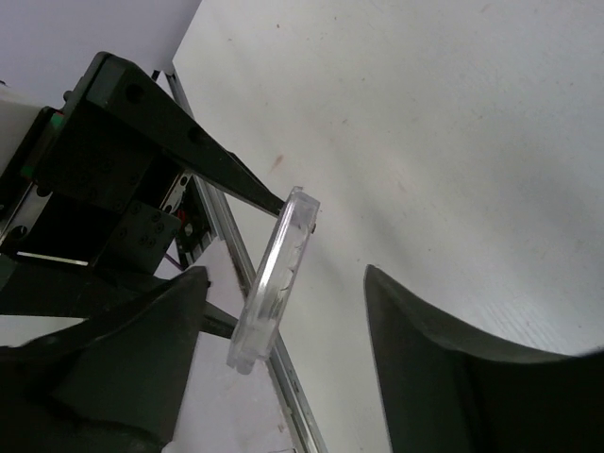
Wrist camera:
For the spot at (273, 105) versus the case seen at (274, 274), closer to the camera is the case seen at (274, 274).
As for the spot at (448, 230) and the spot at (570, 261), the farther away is the spot at (448, 230).
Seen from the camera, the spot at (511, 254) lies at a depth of 0.259 m.
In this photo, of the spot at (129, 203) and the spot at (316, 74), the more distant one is the spot at (316, 74).
